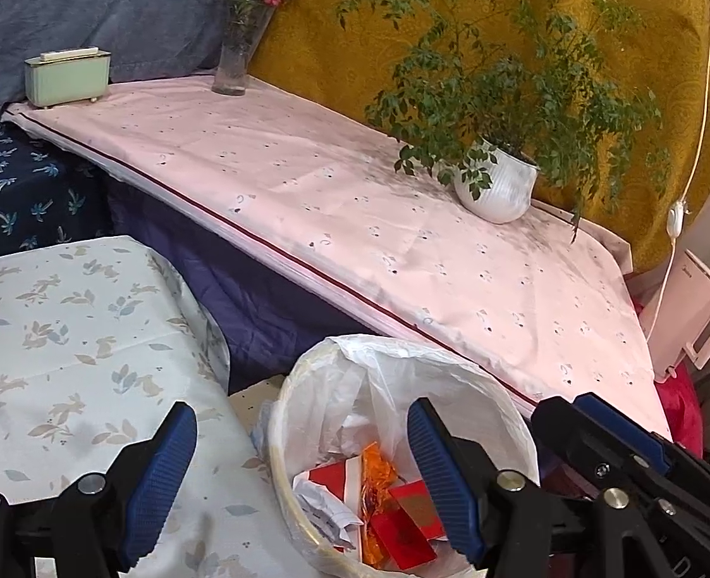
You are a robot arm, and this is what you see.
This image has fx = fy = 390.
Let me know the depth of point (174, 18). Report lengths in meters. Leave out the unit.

0.808

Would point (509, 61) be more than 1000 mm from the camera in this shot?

no

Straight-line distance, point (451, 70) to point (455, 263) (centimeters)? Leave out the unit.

30.7

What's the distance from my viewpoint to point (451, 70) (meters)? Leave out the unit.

0.532

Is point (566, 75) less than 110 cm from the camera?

yes

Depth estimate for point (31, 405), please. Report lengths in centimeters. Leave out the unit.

20.3

